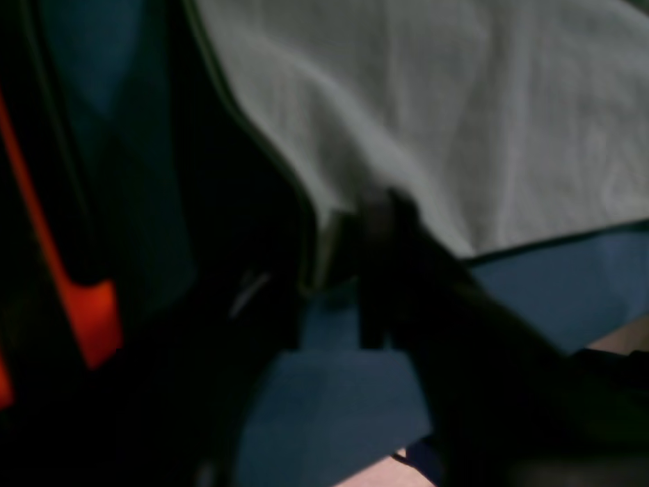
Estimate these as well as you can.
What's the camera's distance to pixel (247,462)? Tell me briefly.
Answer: Looks like 10.3 cm.
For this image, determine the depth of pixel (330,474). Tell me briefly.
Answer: About 11.7 cm.
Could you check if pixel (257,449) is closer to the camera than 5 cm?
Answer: no
